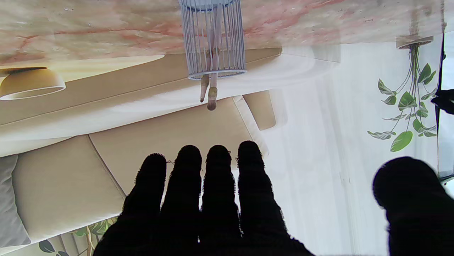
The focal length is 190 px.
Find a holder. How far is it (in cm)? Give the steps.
Pixel: (213, 38)
Edges: (184, 40), (243, 34)
Apparent size = √((243 - 184)² + (40 - 34)²) = 59 px
Actual size ≈ 8.0 cm
Depth = focal length · actual size / apparent size = 190 · 8.0 / 59 = 25.8 cm
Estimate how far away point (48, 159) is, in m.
0.457
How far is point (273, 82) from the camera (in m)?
0.634
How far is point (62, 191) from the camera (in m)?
0.465
